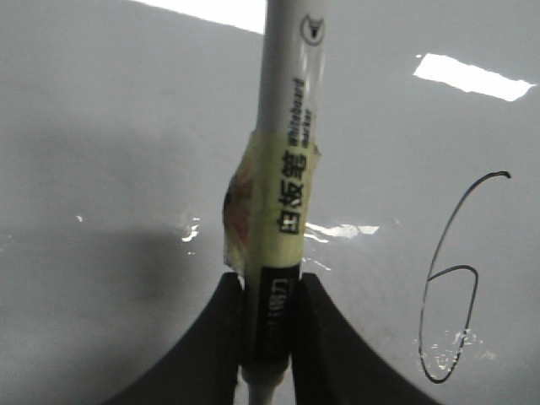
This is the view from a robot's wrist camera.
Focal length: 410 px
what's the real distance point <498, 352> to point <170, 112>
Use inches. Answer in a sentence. As the crow flies, point <498, 352> to point <170, 112> is 9.5 in.
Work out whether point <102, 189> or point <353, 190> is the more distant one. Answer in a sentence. Comparing point <102, 189> with point <353, 190>, the object at greater depth is point <353, 190>.
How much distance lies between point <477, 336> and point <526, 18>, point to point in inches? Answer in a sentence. Taking depth into account, point <477, 336> and point <526, 18> are 7.9 in apart.
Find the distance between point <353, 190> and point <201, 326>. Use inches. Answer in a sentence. distance from point <353, 190> to point <201, 326> is roughly 5.3 in
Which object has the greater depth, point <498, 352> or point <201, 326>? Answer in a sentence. From the camera's viewpoint, the farther of point <498, 352> and point <201, 326> is point <498, 352>.
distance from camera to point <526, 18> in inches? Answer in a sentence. Measured from the camera, point <526, 18> is 10.5 in away.
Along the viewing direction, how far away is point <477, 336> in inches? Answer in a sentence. Point <477, 336> appears at a camera distance of 9.8 in.
